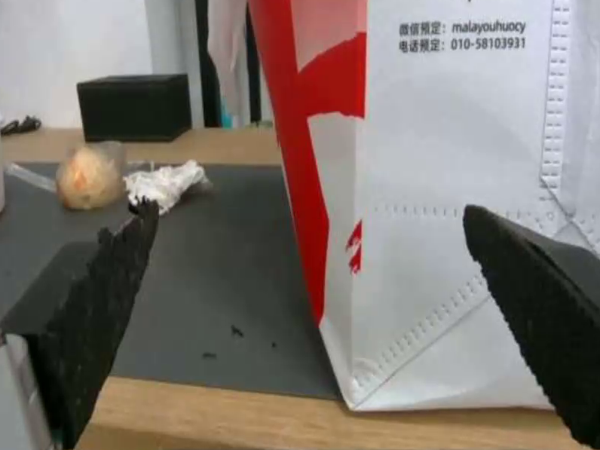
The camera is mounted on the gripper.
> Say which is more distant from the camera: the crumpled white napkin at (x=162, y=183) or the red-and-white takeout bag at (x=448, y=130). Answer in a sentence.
The farther one is the crumpled white napkin.
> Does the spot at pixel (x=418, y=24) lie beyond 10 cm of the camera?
yes
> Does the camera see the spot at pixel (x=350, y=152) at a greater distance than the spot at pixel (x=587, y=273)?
yes
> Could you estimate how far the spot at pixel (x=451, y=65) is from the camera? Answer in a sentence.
It's 17.7 cm away.
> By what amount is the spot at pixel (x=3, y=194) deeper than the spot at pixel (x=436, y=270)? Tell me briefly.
Around 25.8 cm, I think.
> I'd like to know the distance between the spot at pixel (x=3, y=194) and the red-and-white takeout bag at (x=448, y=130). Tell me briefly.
Around 53.9 cm, point to point.
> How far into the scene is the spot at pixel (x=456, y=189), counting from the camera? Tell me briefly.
Approximately 19.0 cm.
